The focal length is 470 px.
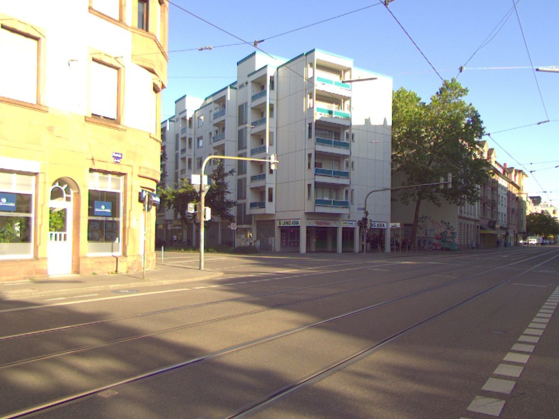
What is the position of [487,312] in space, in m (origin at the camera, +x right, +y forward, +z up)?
(3.93, 8.99, -1.89)

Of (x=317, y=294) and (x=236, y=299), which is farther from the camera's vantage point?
(x=317, y=294)

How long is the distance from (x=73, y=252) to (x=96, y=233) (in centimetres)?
399

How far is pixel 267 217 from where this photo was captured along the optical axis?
49627 millimetres

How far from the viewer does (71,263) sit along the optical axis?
1513 centimetres

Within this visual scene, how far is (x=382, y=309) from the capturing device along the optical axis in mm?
9352

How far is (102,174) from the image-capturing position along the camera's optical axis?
1684cm

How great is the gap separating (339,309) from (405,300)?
2075 millimetres

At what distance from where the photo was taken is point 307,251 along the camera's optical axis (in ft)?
134

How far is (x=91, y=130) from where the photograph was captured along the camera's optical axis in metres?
15.6

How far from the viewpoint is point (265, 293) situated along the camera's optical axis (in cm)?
1137

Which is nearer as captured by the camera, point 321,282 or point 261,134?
point 321,282

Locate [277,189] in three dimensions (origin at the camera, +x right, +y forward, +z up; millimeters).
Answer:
(-215, 47662, 1942)

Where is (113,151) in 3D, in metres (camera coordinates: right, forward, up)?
(-5.87, 16.34, 1.97)

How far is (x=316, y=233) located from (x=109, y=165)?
4629 centimetres

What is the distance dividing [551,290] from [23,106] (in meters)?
15.7

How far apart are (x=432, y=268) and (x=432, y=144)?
1415 inches

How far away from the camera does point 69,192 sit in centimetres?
1533

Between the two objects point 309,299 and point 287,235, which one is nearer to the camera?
point 309,299

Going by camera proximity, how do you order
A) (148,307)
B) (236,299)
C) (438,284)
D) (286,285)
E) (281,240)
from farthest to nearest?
(281,240), (438,284), (286,285), (236,299), (148,307)

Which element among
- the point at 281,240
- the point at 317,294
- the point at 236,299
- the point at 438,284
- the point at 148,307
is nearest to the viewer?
the point at 148,307

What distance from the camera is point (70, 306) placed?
29.6 ft

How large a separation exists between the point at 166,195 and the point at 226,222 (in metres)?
7.45
